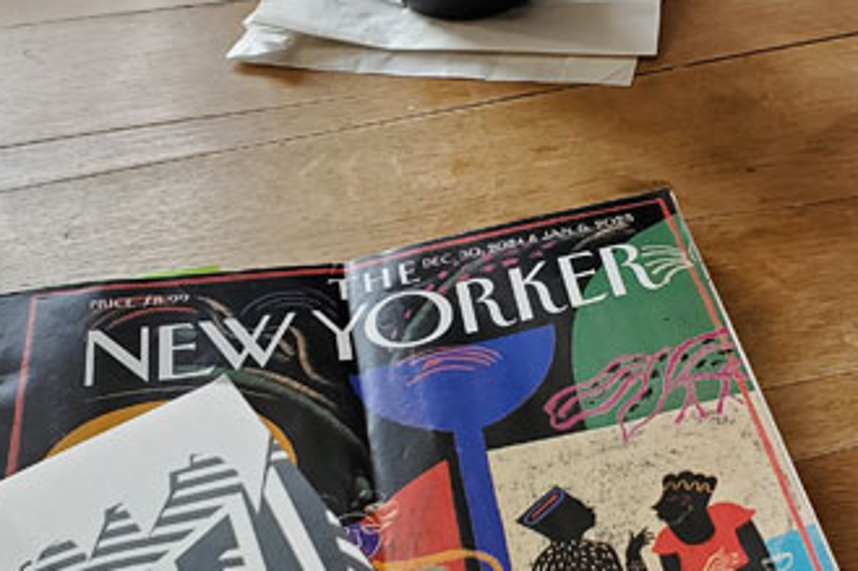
Prompt: What is the distance between the camera and the paper napkin at (502, 48)? I need it in centimeters. No need to be exact. Answer in a sentence.
Response: The paper napkin at (502, 48) lies at roughly 74 centimetres from the camera.

